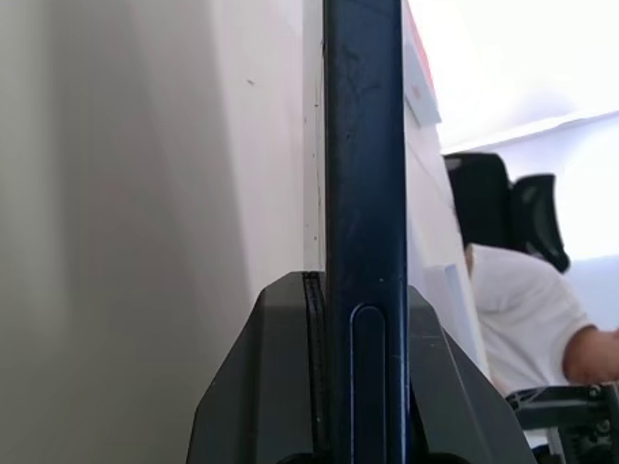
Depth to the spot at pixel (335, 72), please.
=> About 2.5 inches.
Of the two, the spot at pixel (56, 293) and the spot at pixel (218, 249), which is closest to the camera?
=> The spot at pixel (56, 293).
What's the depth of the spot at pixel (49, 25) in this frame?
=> About 3.9 inches.
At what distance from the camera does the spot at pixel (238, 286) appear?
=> About 5.7 inches.
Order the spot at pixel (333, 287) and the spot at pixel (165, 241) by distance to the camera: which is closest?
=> The spot at pixel (333, 287).
